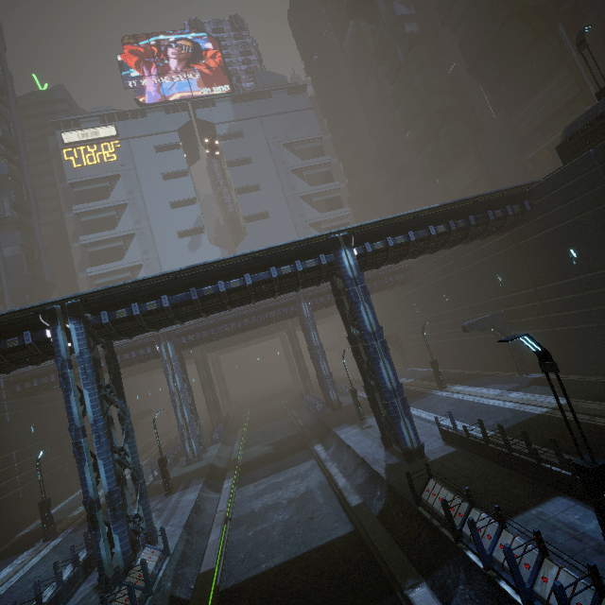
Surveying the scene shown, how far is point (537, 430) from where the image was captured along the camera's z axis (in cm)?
1399

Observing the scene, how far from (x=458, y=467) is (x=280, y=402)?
4241 cm

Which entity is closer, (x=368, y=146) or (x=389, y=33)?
(x=389, y=33)

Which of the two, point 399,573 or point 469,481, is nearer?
point 399,573

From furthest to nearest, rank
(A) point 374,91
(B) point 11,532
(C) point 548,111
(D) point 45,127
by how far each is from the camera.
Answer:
(D) point 45,127, (A) point 374,91, (C) point 548,111, (B) point 11,532

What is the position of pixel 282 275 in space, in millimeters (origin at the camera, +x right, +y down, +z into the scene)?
(-1055, -1399, 15703)

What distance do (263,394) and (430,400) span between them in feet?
145

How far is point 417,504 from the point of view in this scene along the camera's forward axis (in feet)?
36.8

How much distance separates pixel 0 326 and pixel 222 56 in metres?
73.6

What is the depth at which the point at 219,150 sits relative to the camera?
6869 centimetres

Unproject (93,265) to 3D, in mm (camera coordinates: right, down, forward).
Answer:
(-36794, -6561, 53156)

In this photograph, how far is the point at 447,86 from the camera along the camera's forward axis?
129 ft

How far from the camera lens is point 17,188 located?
166ft

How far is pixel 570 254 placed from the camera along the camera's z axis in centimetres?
1755

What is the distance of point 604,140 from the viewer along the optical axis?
587 inches

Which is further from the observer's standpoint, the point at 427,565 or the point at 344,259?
the point at 344,259

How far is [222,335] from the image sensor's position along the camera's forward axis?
29.5 meters

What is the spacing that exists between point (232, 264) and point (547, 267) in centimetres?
1942

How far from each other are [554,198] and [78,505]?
41290 millimetres

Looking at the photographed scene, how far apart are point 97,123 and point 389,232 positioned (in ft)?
220

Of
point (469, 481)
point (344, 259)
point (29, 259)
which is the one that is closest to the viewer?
point (469, 481)

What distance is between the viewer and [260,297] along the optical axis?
53.4 feet

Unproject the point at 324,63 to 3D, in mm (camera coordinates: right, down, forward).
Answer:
(4948, -53163, 67375)
